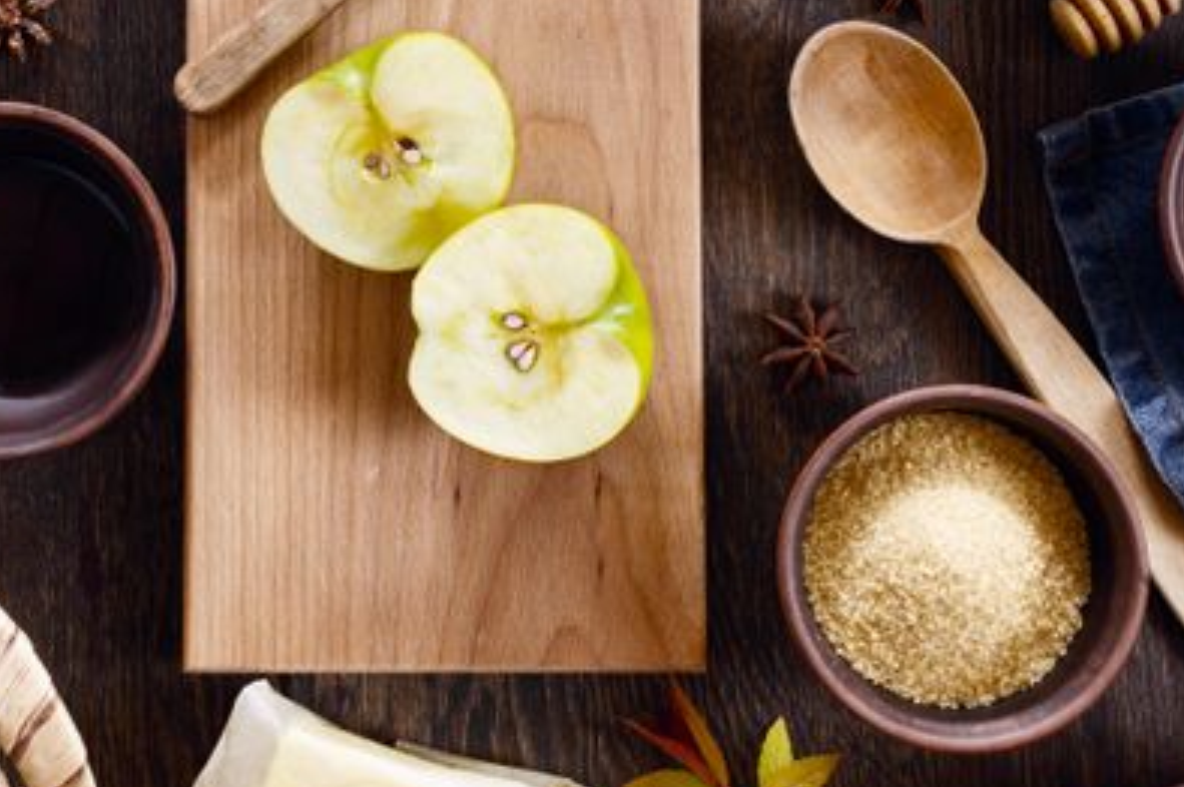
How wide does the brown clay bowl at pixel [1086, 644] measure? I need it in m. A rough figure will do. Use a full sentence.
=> Width-wise, the brown clay bowl at pixel [1086, 644] comes in at 0.11 m.
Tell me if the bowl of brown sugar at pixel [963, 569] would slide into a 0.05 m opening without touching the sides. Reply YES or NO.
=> NO.
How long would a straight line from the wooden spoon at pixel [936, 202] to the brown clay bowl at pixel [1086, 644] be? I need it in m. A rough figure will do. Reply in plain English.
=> Straight-line distance, the wooden spoon at pixel [936, 202] to the brown clay bowl at pixel [1086, 644]: 0.14 m.
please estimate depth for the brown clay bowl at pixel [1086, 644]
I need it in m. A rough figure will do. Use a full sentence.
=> The brown clay bowl at pixel [1086, 644] has a depth from the camera of 0.92 m.
